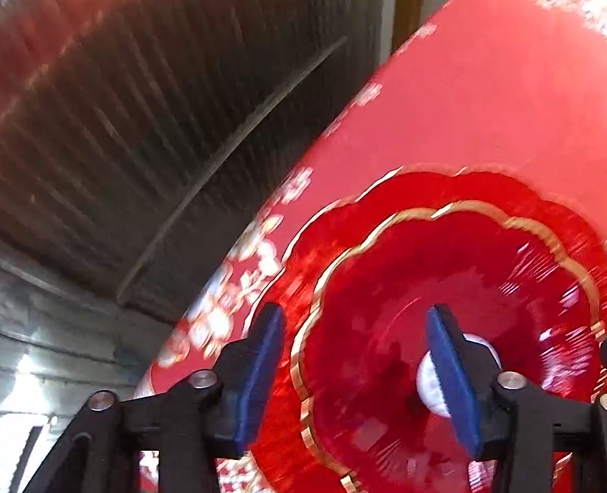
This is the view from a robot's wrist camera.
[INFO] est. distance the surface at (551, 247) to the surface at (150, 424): 189 millimeters
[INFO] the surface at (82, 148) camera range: 298 millimeters
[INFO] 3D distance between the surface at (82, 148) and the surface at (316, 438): 328 millimeters
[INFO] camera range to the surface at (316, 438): 144 millimeters
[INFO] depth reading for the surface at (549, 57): 247 millimeters
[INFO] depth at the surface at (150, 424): 73 millimeters
